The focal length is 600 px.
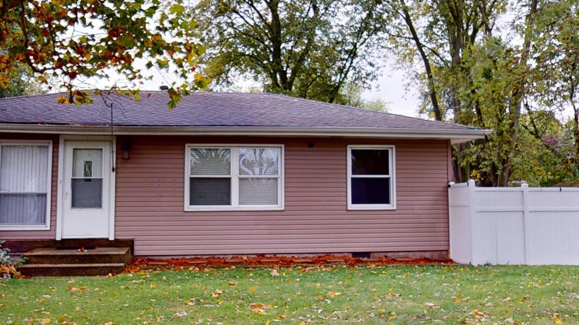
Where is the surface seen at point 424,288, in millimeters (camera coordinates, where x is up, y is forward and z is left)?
(-1774, 8481, -1900)

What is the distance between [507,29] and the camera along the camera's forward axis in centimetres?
1976

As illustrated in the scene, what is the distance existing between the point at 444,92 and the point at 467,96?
6446 millimetres

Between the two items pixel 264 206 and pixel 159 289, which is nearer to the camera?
pixel 159 289

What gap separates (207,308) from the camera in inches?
284

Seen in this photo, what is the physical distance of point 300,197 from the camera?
39.6 feet

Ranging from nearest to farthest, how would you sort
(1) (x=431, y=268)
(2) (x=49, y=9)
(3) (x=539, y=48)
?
(2) (x=49, y=9)
(3) (x=539, y=48)
(1) (x=431, y=268)

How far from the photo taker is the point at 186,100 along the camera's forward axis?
44.2 ft

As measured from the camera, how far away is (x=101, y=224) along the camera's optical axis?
11.4 m

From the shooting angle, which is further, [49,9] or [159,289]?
[159,289]

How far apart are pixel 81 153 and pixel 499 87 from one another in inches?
305

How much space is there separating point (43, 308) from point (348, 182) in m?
6.58

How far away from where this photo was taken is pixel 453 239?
12204 mm

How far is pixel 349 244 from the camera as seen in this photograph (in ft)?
39.9

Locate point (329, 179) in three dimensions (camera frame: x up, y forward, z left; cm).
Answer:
(-34, 1215, -82)

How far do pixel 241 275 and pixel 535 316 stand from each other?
16.2 ft

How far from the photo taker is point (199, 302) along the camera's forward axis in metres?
7.59

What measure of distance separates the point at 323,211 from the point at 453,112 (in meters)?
11.7

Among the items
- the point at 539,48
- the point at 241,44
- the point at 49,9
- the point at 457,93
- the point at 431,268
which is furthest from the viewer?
the point at 241,44

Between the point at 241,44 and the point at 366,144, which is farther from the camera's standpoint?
the point at 241,44

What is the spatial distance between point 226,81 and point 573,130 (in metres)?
12.8

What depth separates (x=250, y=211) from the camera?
11927 mm

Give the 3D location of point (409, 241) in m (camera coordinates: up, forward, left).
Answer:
(-1.61, 12.28, -2.47)
